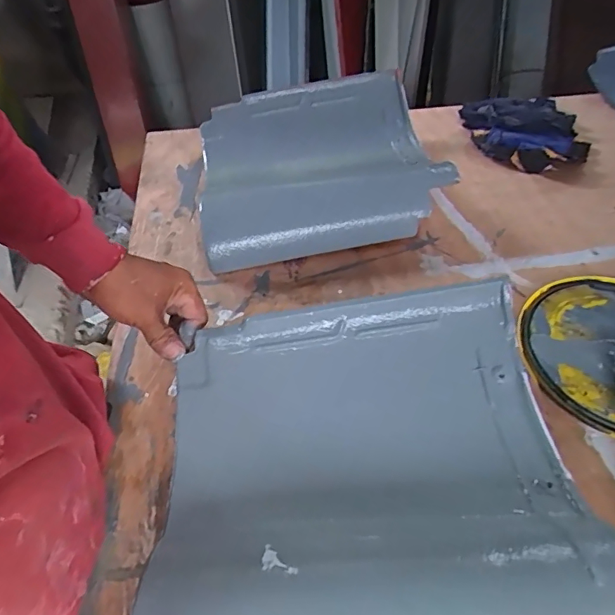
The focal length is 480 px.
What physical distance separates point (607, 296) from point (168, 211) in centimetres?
54.3

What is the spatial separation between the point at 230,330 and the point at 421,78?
1569 millimetres

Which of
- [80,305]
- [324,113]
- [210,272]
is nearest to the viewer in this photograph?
[210,272]

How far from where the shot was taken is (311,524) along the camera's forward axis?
0.36 m

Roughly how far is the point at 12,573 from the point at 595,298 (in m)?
0.55

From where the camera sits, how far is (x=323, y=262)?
58.7cm

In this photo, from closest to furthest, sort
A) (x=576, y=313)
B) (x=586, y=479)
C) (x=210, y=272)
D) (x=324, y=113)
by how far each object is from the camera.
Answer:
1. (x=586, y=479)
2. (x=576, y=313)
3. (x=210, y=272)
4. (x=324, y=113)

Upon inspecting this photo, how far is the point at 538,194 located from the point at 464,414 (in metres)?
0.40

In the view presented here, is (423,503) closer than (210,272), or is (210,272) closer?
(423,503)

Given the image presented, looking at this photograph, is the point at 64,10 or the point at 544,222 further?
the point at 64,10

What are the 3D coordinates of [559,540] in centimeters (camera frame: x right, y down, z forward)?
(17.2, 15.9, 33.1)

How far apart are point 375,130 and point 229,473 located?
52.1cm

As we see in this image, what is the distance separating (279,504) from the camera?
37.7 cm

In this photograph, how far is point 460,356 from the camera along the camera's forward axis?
0.44 metres

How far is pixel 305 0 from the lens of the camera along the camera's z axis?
1.60 metres

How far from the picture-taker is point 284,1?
5.378 ft

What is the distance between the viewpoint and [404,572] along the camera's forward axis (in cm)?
32.2

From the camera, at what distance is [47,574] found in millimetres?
298

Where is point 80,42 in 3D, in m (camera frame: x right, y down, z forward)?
(-0.859, -1.003, 1.836)

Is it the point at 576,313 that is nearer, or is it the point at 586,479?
the point at 586,479

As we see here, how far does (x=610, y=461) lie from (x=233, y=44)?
1.91 metres

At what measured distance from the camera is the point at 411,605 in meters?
0.30

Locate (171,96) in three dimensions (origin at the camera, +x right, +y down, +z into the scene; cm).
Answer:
(-53.3, -82.9, 189.9)
